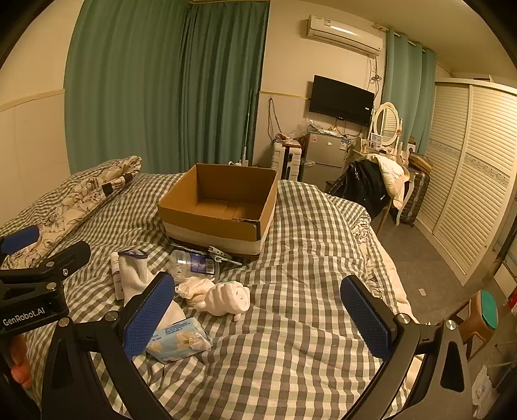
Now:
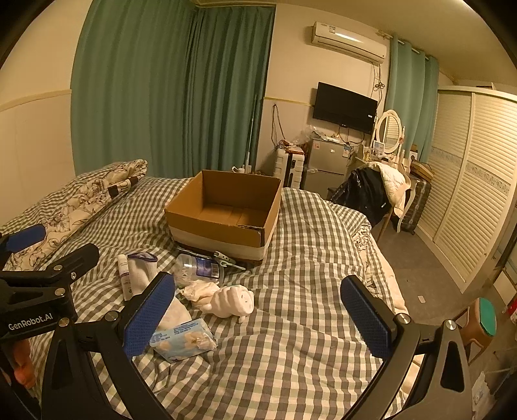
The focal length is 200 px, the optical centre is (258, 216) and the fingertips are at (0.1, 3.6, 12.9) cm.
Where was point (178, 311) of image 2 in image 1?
[171, 310]
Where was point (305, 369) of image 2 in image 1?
[305, 369]
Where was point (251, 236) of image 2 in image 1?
[247, 230]
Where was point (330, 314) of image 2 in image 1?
[330, 310]
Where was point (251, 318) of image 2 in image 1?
[247, 316]
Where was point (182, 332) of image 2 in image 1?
[174, 332]
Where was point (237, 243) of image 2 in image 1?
[232, 237]
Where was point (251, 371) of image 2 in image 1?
[247, 372]
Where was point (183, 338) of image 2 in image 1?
[175, 339]
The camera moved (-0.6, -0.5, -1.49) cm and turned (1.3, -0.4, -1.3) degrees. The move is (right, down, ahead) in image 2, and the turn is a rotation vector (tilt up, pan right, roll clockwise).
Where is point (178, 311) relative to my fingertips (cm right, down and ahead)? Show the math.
Match in image 1: (171, 310)
Lens distortion: too large to triangulate
Estimated depth ≈ 23.5 cm
Right of the camera ≈ -10.8 cm
Down from the camera ≈ 12.9 cm
Offset = (right, down, depth) - fingertips = (-10.8, 12.9, 23.5) - (0.1, 3.6, 12.9) = (-10.9, 9.3, 10.6) cm
Between the fingers? no
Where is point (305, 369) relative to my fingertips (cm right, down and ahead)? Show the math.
Match in image 1: (305, 369)
Lens distortion: too large to triangulate
Estimated depth ≈ 17.9 cm
Right of the camera ≈ 5.6 cm
Down from the camera ≈ 17.9 cm
Offset = (right, down, depth) - fingertips = (5.6, 17.9, 17.9) - (0.1, 3.6, 12.9) = (5.5, 14.3, 5.0) cm
Between the fingers? no
